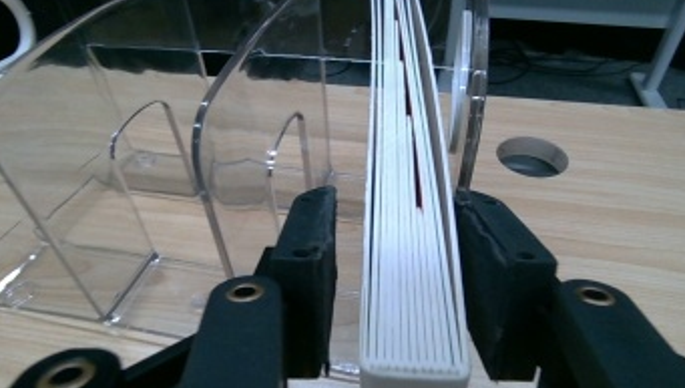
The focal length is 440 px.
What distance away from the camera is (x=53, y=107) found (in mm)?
177

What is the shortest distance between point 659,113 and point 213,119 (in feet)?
1.204

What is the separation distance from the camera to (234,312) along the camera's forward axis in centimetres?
6.7

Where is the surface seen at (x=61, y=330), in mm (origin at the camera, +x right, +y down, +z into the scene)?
(-143, 70, 224)

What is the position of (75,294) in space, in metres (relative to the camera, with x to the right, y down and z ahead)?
(-0.144, 0.055, 0.239)

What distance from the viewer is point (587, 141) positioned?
322 millimetres

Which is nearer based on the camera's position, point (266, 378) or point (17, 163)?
point (266, 378)

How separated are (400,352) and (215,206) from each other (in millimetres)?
97

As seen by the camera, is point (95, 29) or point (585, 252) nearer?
point (95, 29)

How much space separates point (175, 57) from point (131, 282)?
0.126 m

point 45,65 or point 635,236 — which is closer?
point 45,65

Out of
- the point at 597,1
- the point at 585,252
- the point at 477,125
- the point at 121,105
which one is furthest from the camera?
the point at 597,1

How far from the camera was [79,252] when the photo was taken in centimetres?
19.5

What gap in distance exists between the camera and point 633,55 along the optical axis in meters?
1.766

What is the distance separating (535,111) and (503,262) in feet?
1.062

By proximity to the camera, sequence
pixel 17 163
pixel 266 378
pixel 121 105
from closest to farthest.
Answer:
pixel 266 378 < pixel 17 163 < pixel 121 105

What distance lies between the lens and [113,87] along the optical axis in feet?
0.687

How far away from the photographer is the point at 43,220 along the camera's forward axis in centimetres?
17.5

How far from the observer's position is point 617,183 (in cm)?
28.4

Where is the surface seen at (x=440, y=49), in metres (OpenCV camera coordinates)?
(0.051, -0.074, 0.225)

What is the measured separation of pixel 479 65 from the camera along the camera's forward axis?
10.7 cm

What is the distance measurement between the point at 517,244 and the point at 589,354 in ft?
0.078

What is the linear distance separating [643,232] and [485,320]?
9.01 inches
